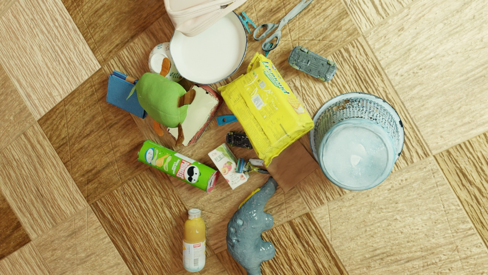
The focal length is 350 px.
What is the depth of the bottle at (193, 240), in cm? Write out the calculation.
Edge pixels: (194, 208), (193, 272)
True size ≈ 19.1 cm
Apparent size = √((194 - 193)² + (272 - 208)²) = 64 px
Depth = focal length · true size / apparent size = 350 · 19.1 / 64 = 104.5 cm
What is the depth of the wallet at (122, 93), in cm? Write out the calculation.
Edge pixels: (106, 94), (146, 113)
True size ≈ 13.1 cm
Apparent size = √((146 - 106)² + (113 - 94)²) = 44 px
Depth = focal length · true size / apparent size = 350 · 13.1 / 44 = 104.2 cm
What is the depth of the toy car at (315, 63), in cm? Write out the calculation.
Edge pixels: (290, 53), (334, 75)
True size ≈ 12.0 cm
Apparent size = √((334 - 290)² + (75 - 53)²) = 49 px
Depth = focal length · true size / apparent size = 350 · 12.0 / 49 = 85.7 cm
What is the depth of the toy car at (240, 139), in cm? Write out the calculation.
Edge pixels: (226, 141), (252, 145)
True size ≈ 7.2 cm
Apparent size = √((252 - 226)² + (145 - 141)²) = 26 px
Depth = focal length · true size / apparent size = 350 · 7.2 / 26 = 96.9 cm
